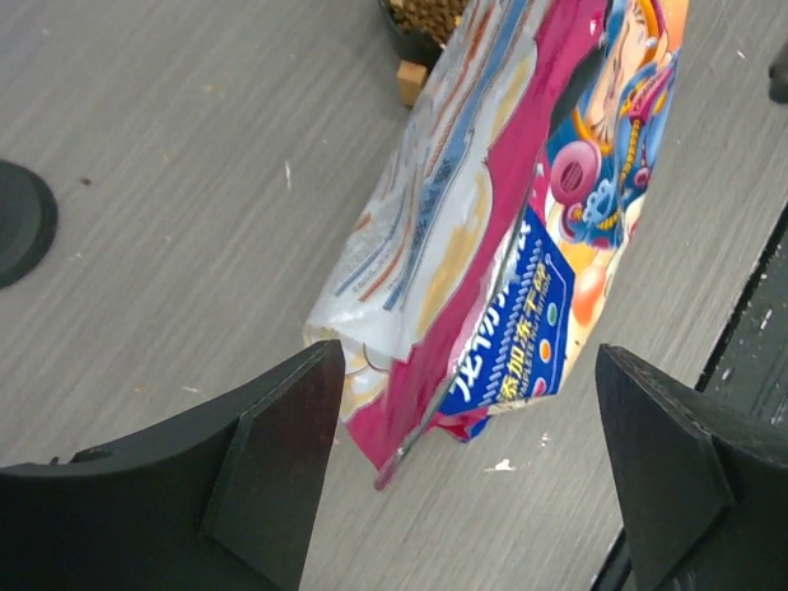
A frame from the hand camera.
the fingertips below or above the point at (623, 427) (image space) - Above
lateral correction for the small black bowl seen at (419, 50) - Left
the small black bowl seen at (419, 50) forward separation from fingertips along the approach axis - 0.35 metres
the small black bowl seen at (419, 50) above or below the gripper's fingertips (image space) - Above
